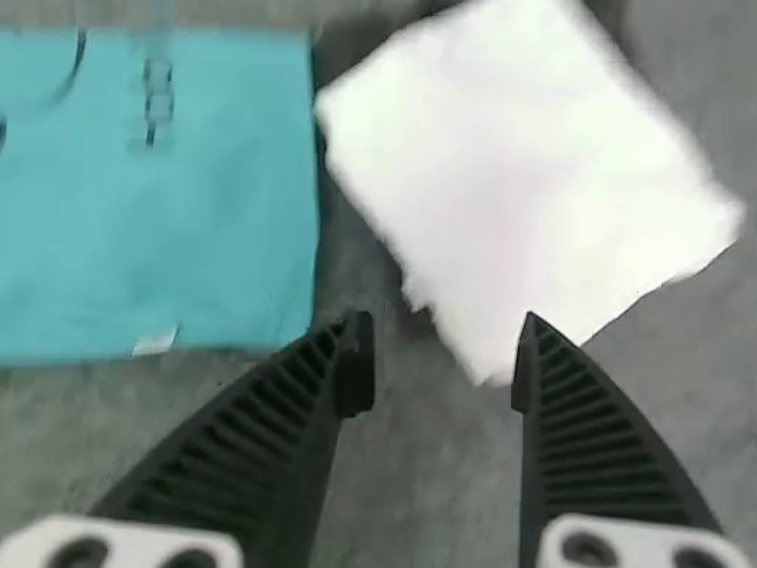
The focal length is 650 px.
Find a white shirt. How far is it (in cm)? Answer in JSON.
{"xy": [523, 209], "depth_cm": 28.0}
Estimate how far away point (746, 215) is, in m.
0.34
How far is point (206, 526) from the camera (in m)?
0.08
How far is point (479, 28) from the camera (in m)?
0.29
